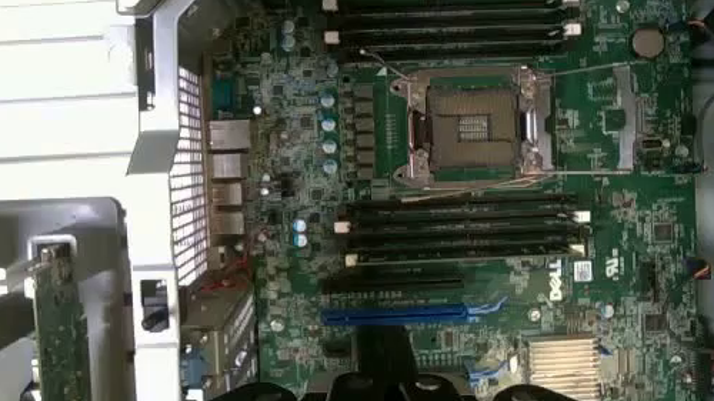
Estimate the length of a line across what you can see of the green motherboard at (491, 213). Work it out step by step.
True size ≈ 28.6 cm
Edges: (245, 215), (695, 212)
Size in the image = √((695 - 245)² + (215 - 212)²) = 450 px
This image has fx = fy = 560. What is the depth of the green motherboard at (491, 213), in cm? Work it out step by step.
Depth = focal length × true size / size in the image = 560 × 28.6 / 450 = 35.6 cm
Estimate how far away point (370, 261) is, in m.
0.347
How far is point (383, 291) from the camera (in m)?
0.356
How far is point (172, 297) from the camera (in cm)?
20.7
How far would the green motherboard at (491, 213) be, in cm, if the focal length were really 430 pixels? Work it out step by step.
Depth = focal length × true size / size in the image = 430 × 28.6 / 450 = 27.3 cm
